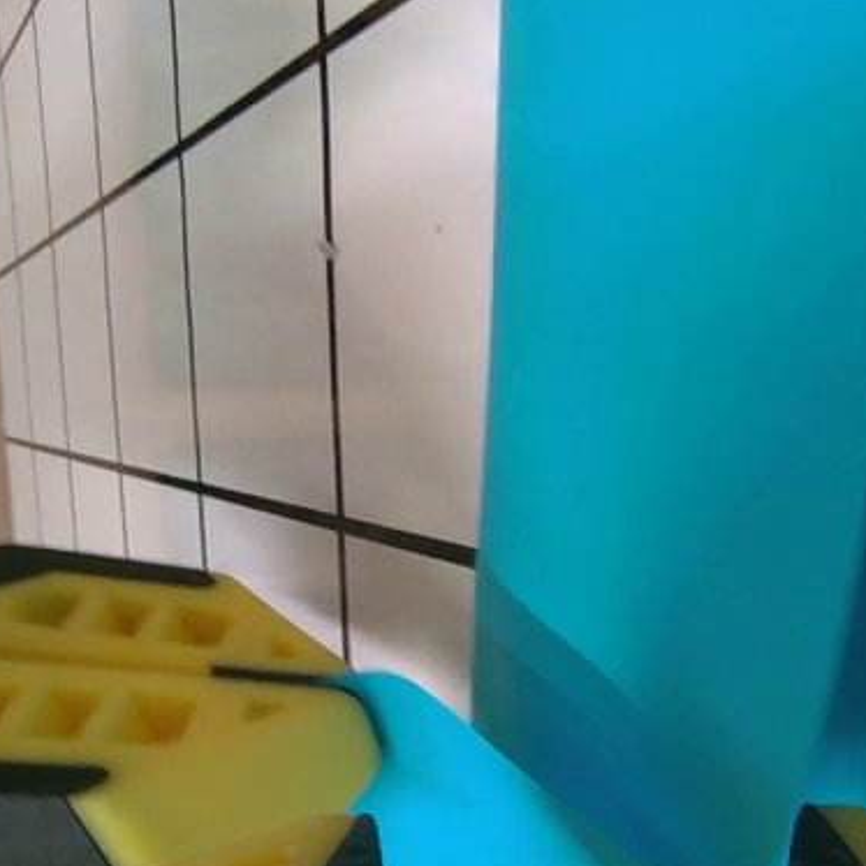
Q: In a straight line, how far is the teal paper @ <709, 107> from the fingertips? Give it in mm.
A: around 87 mm
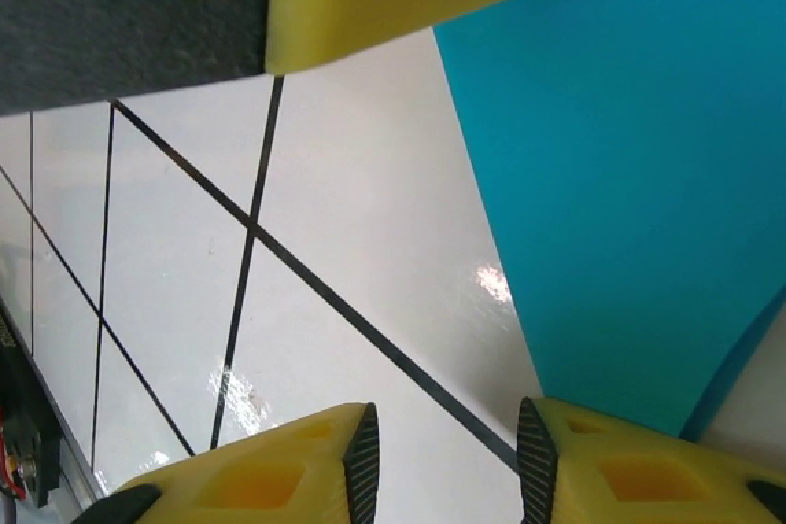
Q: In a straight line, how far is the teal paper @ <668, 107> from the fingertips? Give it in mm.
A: around 62 mm
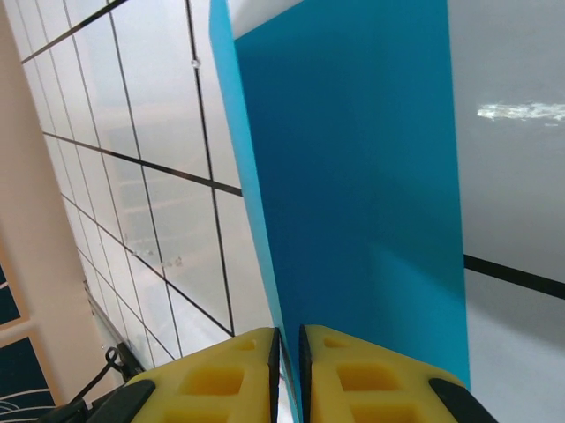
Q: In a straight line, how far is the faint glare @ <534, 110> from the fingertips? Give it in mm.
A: around 79 mm
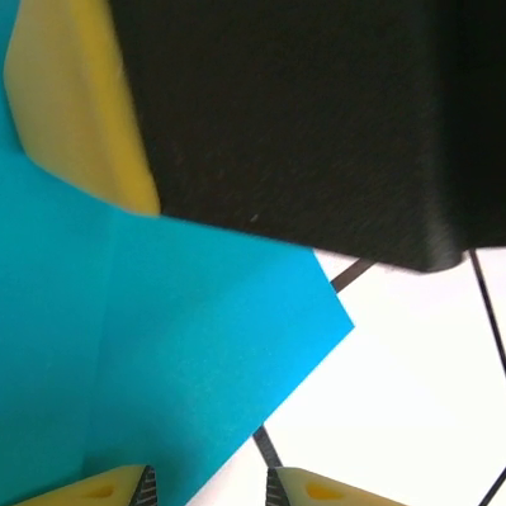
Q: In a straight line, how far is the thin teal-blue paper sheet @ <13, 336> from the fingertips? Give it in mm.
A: around 46 mm
